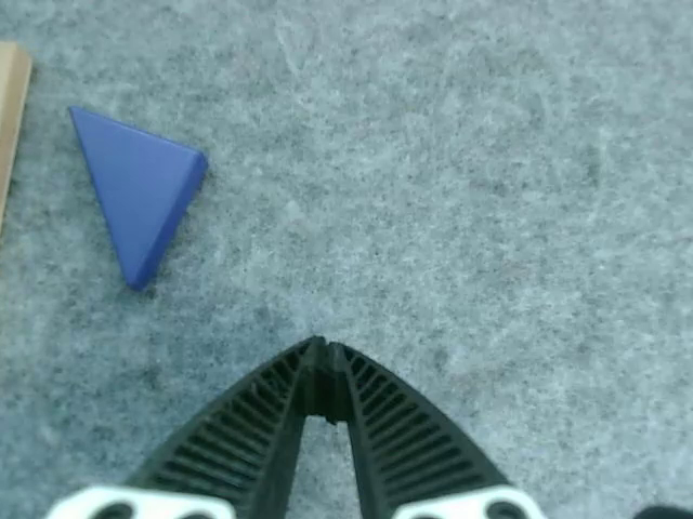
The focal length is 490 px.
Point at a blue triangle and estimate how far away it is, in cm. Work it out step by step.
Position in the image: (135, 189)
Endpoints: (98, 200), (207, 164)
Span in the image = sqrt((207 - 98)^2 + (200 - 164)^2) = 115 px
Real span: about 3.4 cm
Distance from the camera = focal length * real span / span in the image = 490 * 3.4 / 115 = 14.5 cm
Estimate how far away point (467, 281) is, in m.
0.15
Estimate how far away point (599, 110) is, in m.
0.16
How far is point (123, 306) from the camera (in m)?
0.15
